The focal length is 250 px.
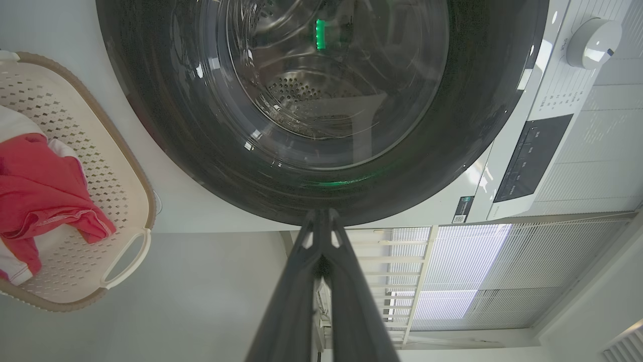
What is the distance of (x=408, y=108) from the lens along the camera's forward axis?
354 mm

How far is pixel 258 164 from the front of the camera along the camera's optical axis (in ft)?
1.311

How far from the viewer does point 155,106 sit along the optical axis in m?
0.327

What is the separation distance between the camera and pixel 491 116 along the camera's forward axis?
292 millimetres

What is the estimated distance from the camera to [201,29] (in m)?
0.297

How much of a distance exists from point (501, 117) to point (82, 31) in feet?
1.864

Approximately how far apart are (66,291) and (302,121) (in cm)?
43.4

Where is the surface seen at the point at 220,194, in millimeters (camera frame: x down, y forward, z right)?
(6, 386, -159)

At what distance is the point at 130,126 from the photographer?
0.373m

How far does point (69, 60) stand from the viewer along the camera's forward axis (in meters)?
0.335

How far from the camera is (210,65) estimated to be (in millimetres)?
326

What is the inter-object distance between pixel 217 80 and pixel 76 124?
0.745ft

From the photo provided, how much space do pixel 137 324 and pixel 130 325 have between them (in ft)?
0.085

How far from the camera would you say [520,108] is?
1.287ft

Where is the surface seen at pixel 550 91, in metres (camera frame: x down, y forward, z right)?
(-0.167, 0.395, 0.388)

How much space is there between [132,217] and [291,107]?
1.124 feet

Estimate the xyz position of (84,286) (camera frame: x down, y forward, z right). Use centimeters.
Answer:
(14.4, 34.6, -35.5)

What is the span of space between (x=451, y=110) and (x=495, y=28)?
9.5 cm
